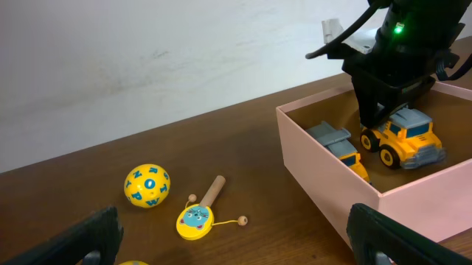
The forward distance from the fingertips along the approach axis to the one-eyed yellow ball at column 148, row 179 is 19.8 cm.
With the gripper as reference, the one-eyed yellow ball at column 148, row 179 sits to the left.
Measured sideways from the fingers, the position of the wooden handle is 3.2 cm to the left.
